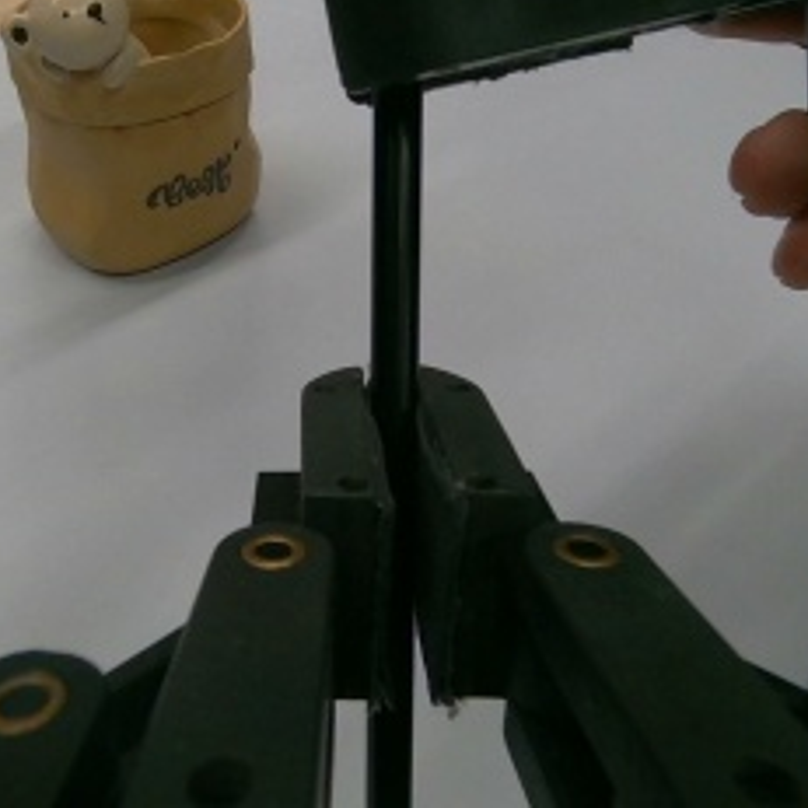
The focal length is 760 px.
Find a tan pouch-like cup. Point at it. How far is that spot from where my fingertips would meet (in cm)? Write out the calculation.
Where the fingertips would meet: pixel (373, 437), depth ≈ 11.4 cm
Tan pouch-like cup: pixel (145, 155), depth ≈ 24.0 cm
Forward = object depth − fingertip depth = 24.0 − 11.4 = 12.6 cm
Right of the fingertips ≈ -6.1 cm
Down from the fingertips ≈ -8.1 cm
Total distance = √(forward² + right² + down²) = √(12.6² + (-6.1)² + (-8.1)²) = 16.2 cm
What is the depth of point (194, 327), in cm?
26.0
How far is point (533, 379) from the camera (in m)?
0.248
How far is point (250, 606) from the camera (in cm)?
6.4
